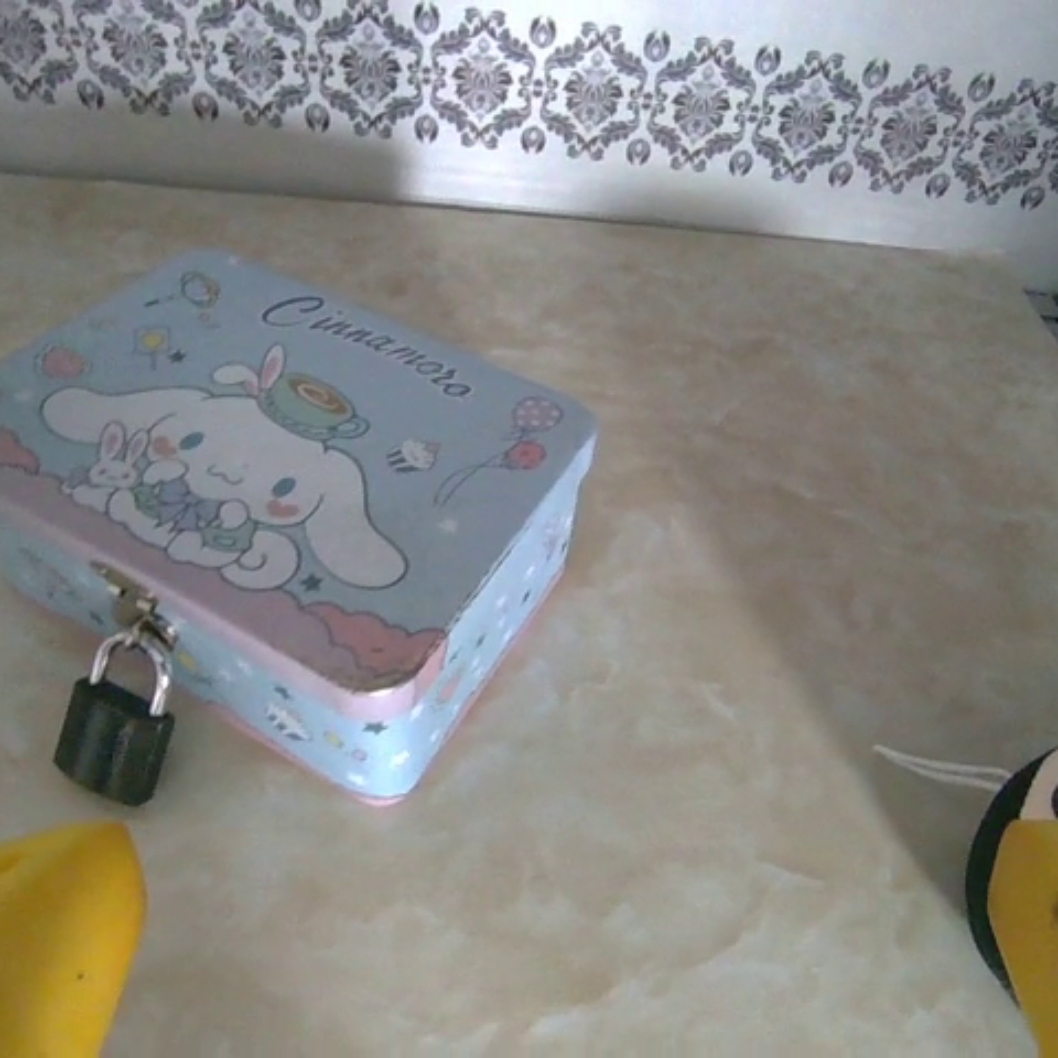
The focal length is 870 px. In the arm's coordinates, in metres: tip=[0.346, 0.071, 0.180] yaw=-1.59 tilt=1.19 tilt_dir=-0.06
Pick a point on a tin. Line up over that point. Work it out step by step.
Tin: at (281, 472)
Spot straight below the gripper: below the image
Offset right in the image ≈ -0.076 m
Offset up in the image ≈ 0.151 m
Image right, in the arm's axes = (cos(yaw), sin(yaw)) = (cos(-1.59), sin(-1.59)) = (-0.019, -1.000)
Image up, in the arm's axes = (-sin(yaw), cos(yaw)) = (1.000, -0.019)
Move = offset right × image right + offset up × image up = -0.076 × (-0.019, -1.000) + 0.151 × (1.000, -0.019) = (0.152, 0.073) m
Target = tip + move = (0.346, 0.071) + (0.152, 0.073) = (0.498, 0.144) m
Distance to move = √(0.152² + 0.073²) = 0.169 m
Lined up before moving (within 0.02 m)? 0.169 ≥ 0.02, so no
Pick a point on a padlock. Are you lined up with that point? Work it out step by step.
Padlock: at (115, 730)
Spot straight below the gripper: below the image
Offset right in the image ≈ -0.119 m
Offset up in the image ≈ 0.092 m
Image right, in the arm's axes = (cos(yaw), sin(yaw)) = (cos(-1.59), sin(-1.59)) = (-0.019, -1.000)
Image up, in the arm's axes = (-sin(yaw), cos(yaw)) = (1.000, -0.019)
Move = offset right × image right + offset up × image up = -0.119 × (-0.019, -1.000) + 0.092 × (1.000, -0.019) = (0.094, 0.117) m
Target = tip + move = (0.346, 0.071) + (0.094, 0.117) = (0.440, 0.188) m
Distance to move = √(0.094² + 0.117²) = 0.150 m
Lined up (within 0.02 m)? 0.150 ≥ 0.02, so no
